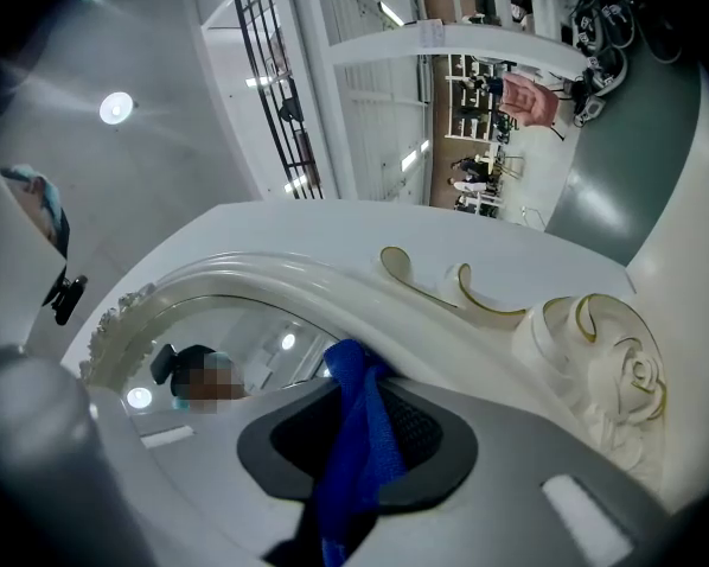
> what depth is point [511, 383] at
around 7.2cm
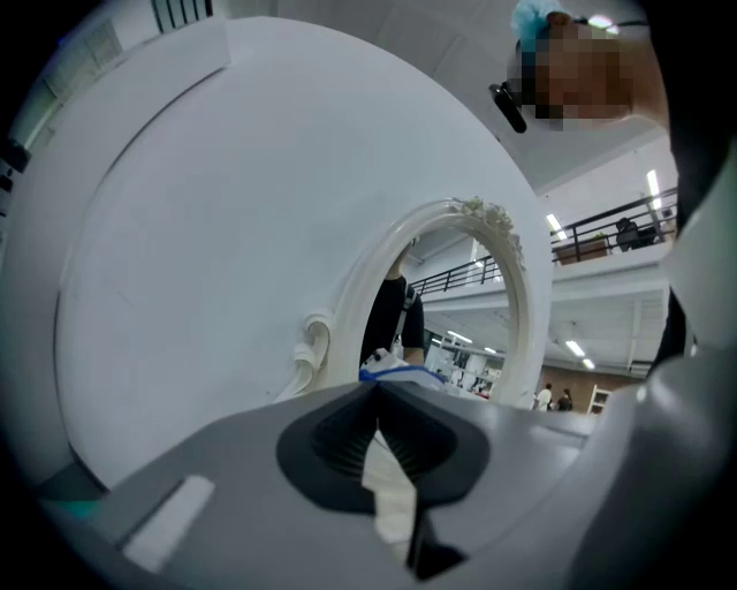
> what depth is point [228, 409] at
around 22.3cm
